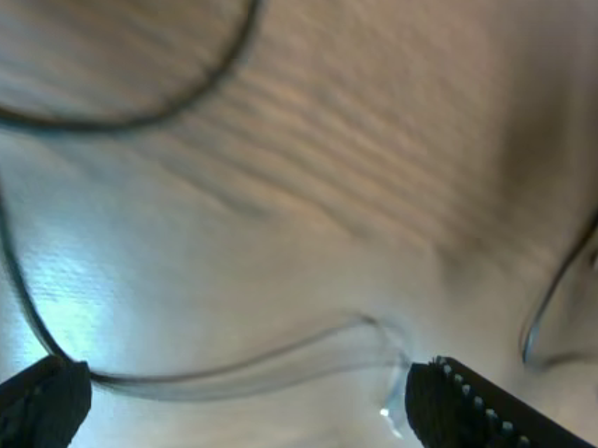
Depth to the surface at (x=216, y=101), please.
Close to 8.1 inches.
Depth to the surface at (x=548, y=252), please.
Close to 16.7 inches.
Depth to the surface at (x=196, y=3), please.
Close to 7.1 inches.
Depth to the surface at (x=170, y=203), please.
Close to 8.6 inches.
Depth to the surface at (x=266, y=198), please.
Close to 9.7 inches.
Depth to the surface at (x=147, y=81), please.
Close to 7.3 inches.
